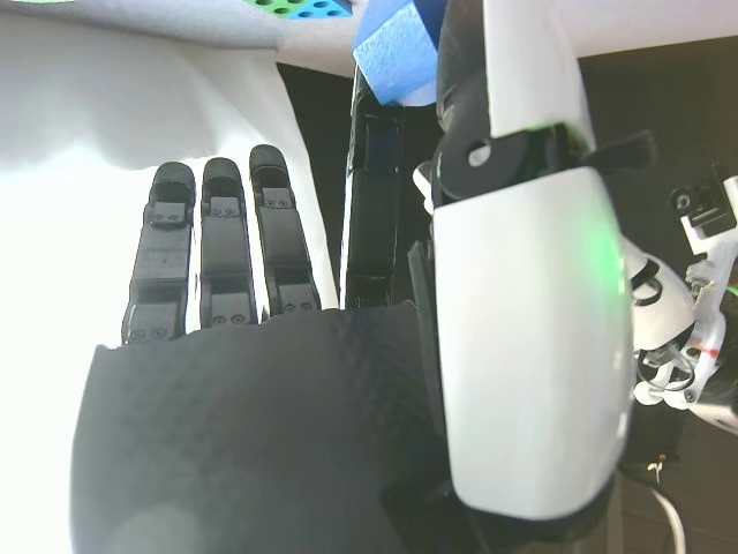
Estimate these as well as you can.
depth at pixel (277, 87) - 39.4 cm.
Euclidean distance pixel (21, 167) to pixel (88, 191) - 4.2 cm.
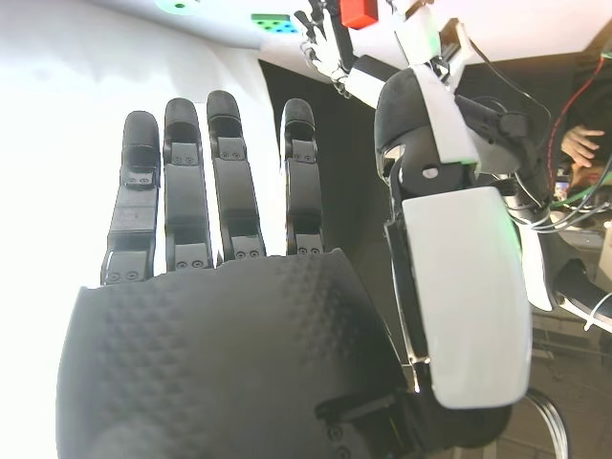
depth at pixel (92, 120) - 37.8 cm.
Euclidean distance pixel (77, 78) to pixel (116, 29) - 10.7 cm.
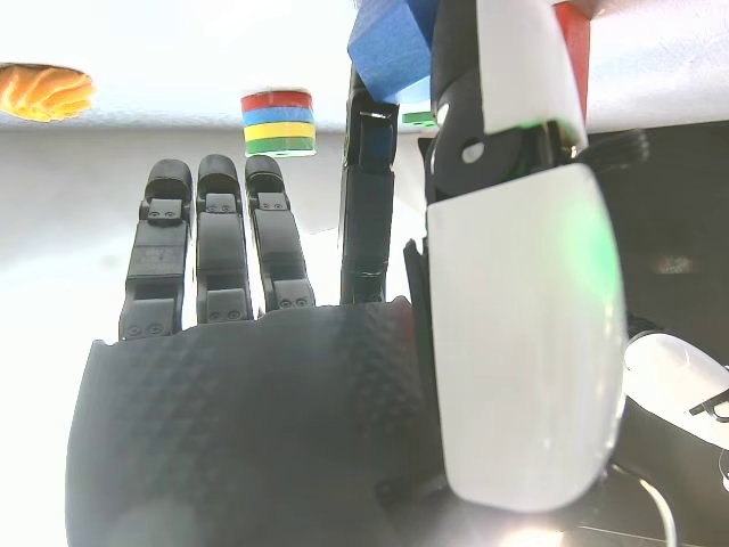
depth at pixel (37, 32) - 14.5 cm.
Euclidean distance pixel (47, 30) to pixel (116, 214) - 22.5 cm.
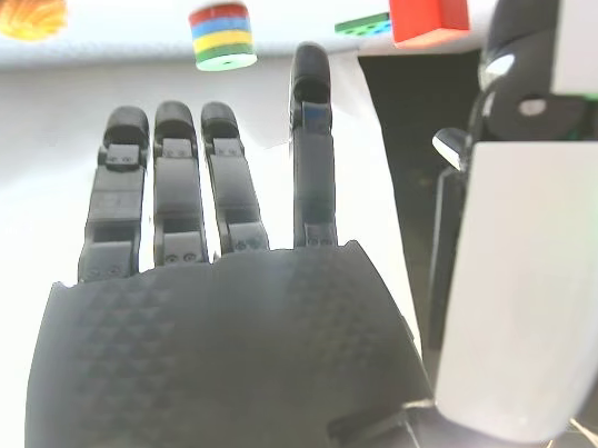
depth at pixel (38, 203) - 36.1 cm.
Euclidean distance pixel (38, 203) to pixel (215, 43) - 23.9 cm.
